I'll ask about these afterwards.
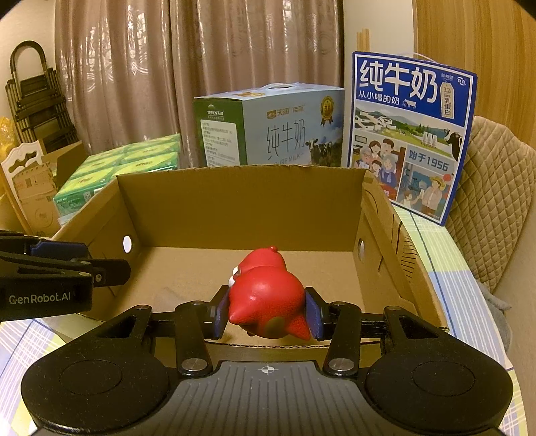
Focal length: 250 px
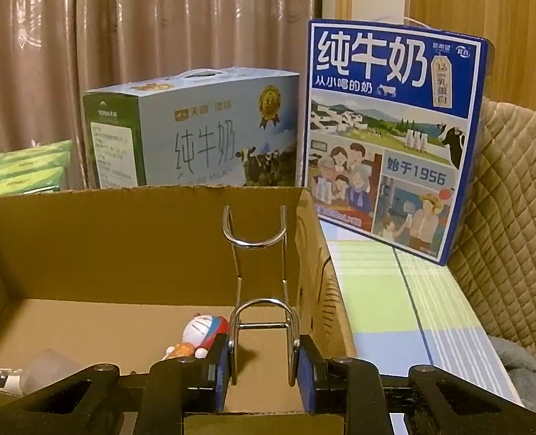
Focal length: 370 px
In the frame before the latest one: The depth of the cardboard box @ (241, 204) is 31.0 centimeters.
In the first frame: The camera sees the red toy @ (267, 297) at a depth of 11.7 centimeters.
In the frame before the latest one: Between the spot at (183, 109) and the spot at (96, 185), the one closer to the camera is the spot at (96, 185).
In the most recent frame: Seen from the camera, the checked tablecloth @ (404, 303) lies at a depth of 37.7 centimeters.
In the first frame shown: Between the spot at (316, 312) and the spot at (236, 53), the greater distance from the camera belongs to the spot at (236, 53).
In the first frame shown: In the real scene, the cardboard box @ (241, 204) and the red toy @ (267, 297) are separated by 20.6 centimeters, point to point.
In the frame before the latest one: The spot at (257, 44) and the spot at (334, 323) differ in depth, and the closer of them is the spot at (334, 323).
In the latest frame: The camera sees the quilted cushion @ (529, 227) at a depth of 53.3 centimeters.
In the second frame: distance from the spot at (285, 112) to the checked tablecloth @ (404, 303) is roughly 30.1 centimeters
